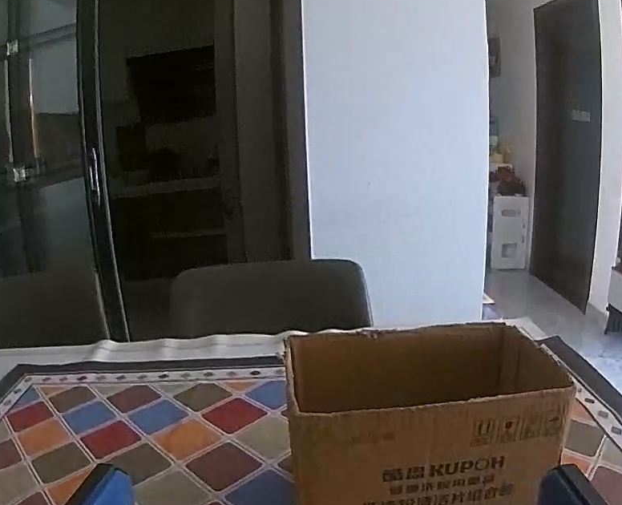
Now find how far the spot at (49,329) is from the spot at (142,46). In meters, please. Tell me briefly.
It comes to 3.11 m.
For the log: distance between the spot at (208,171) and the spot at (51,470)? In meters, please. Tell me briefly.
My estimate is 3.24 m.
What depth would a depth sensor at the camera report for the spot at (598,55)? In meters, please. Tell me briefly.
It's about 2.45 m away.
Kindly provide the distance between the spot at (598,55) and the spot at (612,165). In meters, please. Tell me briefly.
Somewhere around 0.72 m.
